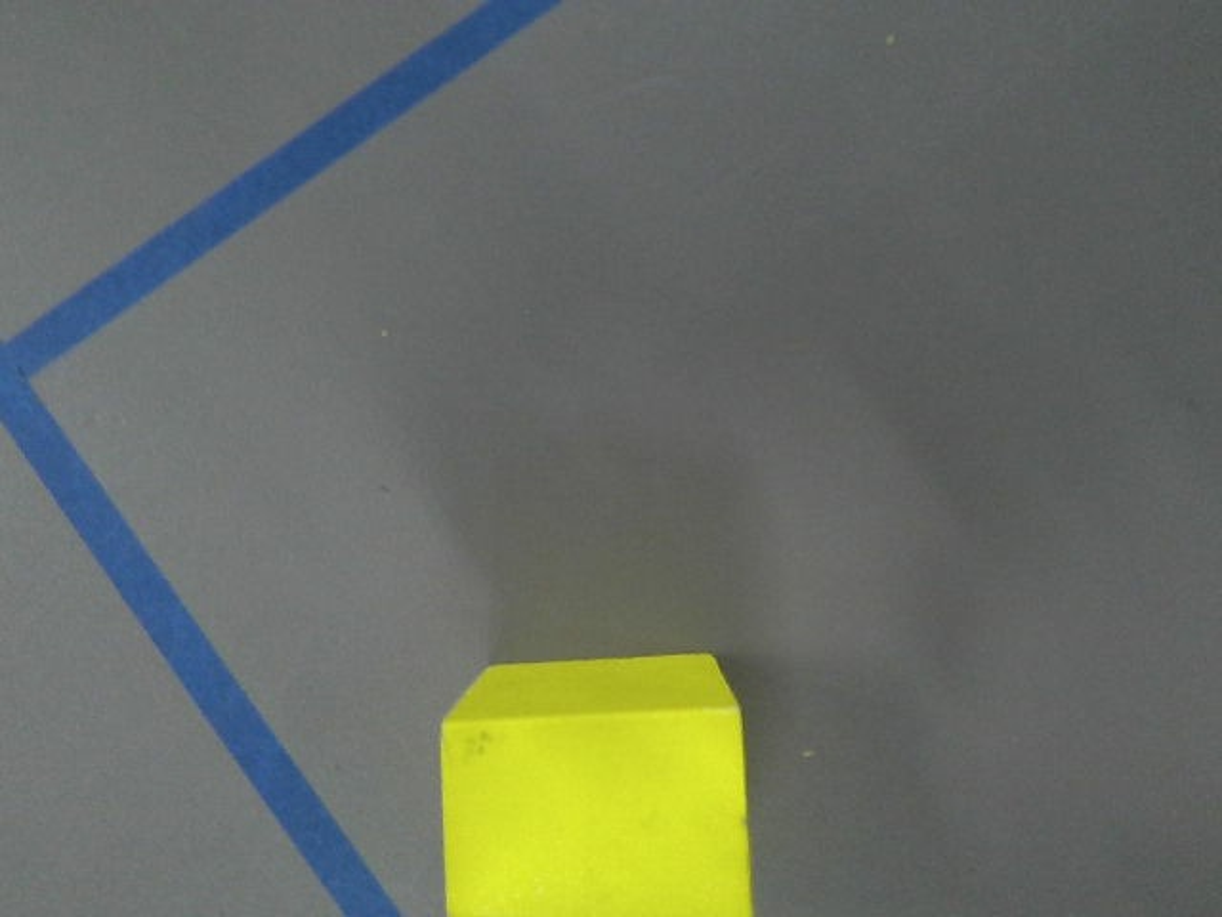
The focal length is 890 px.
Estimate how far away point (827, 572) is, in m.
0.188
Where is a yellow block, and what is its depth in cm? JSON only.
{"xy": [596, 793], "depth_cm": 14.1}
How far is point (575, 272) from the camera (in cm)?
18.8
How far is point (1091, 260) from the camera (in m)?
0.189
